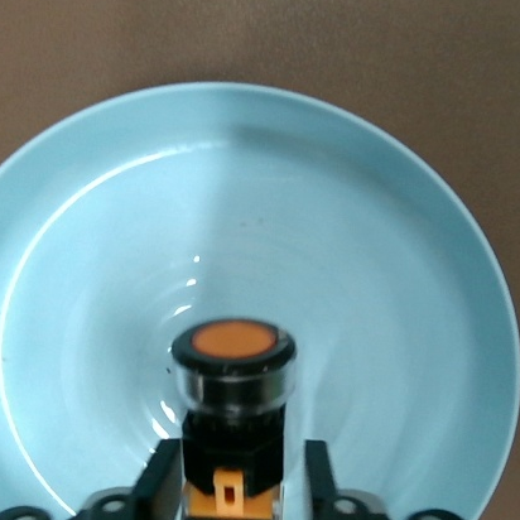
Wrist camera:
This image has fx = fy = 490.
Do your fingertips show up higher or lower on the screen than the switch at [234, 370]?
Lower.
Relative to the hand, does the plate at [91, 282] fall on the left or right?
Left.
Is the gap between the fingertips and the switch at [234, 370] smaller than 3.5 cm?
No.
